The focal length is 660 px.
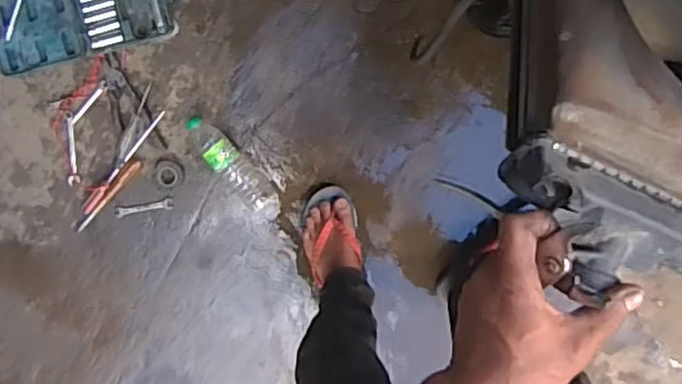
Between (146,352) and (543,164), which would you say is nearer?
(543,164)

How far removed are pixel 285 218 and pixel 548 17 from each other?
80.2 cm

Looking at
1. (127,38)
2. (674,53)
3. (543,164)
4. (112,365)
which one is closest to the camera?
(543,164)

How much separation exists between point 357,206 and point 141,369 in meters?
0.551

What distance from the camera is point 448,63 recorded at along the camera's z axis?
1.285m

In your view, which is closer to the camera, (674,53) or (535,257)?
(535,257)

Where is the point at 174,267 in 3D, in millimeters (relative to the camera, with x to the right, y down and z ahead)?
(-337, 152, 1294)

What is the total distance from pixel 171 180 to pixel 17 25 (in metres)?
0.421

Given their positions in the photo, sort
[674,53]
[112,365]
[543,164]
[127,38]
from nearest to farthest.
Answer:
[543,164]
[674,53]
[127,38]
[112,365]

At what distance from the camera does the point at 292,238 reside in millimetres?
1298

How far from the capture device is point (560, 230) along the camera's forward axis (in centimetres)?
48.0

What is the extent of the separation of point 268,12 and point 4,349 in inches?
34.23

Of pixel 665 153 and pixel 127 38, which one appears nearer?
pixel 665 153

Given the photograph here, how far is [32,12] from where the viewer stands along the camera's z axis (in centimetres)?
116.3

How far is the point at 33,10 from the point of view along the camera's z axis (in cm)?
116.1

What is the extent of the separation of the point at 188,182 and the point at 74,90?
0.944 feet

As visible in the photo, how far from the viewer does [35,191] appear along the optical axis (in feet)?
4.062

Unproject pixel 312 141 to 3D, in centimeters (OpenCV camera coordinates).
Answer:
(-5.9, -9.9, 128.5)

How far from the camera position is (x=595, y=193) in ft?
1.566

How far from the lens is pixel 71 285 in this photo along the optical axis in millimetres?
1272

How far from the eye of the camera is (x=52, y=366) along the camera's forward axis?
1288 millimetres

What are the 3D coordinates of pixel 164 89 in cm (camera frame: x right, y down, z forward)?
(-34.5, -19.9, 123.6)

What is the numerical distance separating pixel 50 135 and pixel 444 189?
76.9 centimetres
